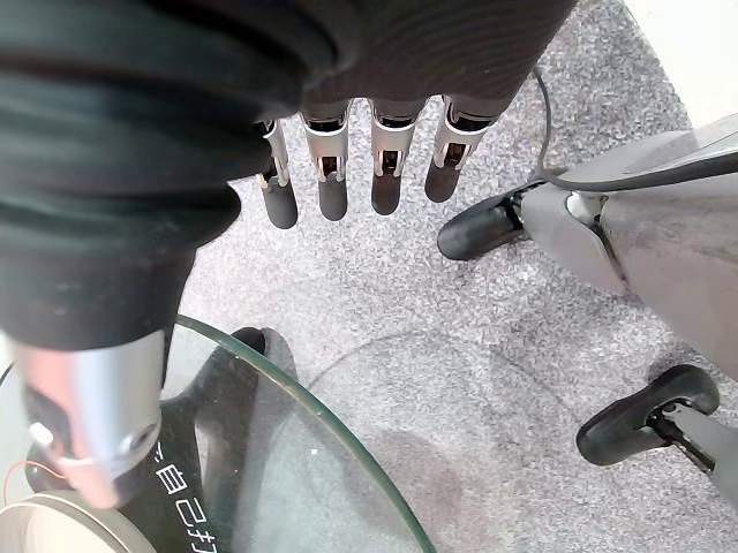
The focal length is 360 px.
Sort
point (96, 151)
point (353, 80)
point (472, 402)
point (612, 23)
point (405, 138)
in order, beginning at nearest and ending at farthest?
point (96, 151) < point (353, 80) < point (405, 138) < point (612, 23) < point (472, 402)

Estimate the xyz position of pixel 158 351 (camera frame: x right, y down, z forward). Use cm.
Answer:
(-3.3, 1.0, 6.2)

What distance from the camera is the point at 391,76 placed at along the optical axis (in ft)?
0.227

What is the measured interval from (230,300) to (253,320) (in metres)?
0.064

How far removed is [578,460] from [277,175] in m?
0.663

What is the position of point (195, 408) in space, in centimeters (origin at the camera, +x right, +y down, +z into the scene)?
(-11.5, 8.3, 26.7)

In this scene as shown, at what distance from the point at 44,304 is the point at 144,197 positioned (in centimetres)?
1.8

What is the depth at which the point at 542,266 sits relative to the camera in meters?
0.540

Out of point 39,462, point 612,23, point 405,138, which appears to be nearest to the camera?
point 405,138

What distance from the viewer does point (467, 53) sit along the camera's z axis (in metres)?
0.066

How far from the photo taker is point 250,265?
2.271 feet

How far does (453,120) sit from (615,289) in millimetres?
171

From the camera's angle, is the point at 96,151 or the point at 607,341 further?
the point at 607,341

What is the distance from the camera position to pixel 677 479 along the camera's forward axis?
544 mm

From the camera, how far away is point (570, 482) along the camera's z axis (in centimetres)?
58.9

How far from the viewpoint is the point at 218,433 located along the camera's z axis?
0.877 feet

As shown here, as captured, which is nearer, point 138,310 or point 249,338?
point 138,310

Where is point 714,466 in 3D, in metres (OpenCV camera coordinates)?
(0.365, 0.174, 0.364)

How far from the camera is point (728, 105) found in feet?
1.490

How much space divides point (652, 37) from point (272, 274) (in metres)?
0.639

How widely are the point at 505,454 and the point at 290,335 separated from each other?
1.404ft

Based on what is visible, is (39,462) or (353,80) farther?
(39,462)

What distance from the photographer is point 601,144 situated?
0.490 m
